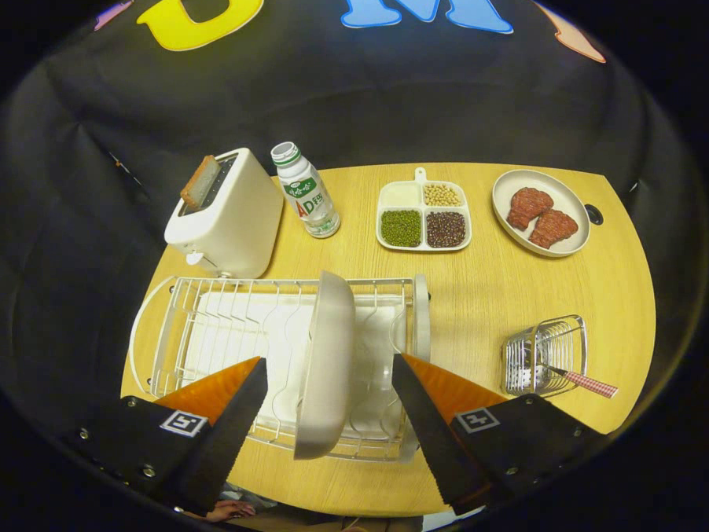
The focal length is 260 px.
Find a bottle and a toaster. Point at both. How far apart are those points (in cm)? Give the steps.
Bottle: at (305, 189), depth: about 34.6 cm
Toaster: at (226, 213), depth: about 32.8 cm
Offset in the image plane: about 11.4 cm
Depth offset = 34.6 - 32.8 = 1.8 cm
Straight-line distance = sqrt(offset in the image plane^2 + depth offset^2) = sqrt(11.4^2 + 1.8^2) = 11.5 cm
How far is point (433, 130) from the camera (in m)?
0.474
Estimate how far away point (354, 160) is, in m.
0.589
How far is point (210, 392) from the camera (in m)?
0.094
